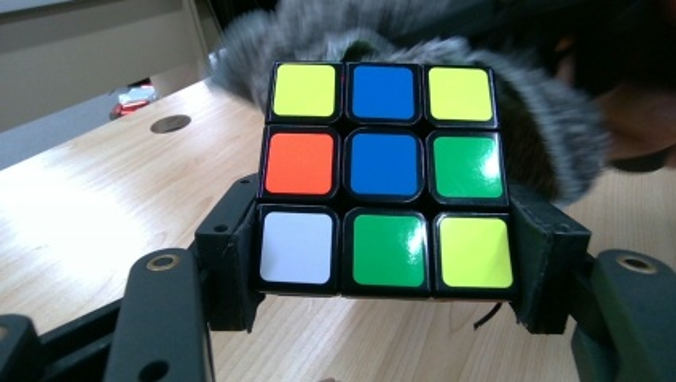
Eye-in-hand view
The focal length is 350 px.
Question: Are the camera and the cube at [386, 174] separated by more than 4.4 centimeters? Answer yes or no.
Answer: Yes

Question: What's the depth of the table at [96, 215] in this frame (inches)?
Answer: About 11.6 inches

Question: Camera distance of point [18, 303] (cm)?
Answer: About 22.9 centimeters

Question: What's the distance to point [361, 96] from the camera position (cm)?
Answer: About 9.5 centimeters

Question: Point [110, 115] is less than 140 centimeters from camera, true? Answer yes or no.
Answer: No

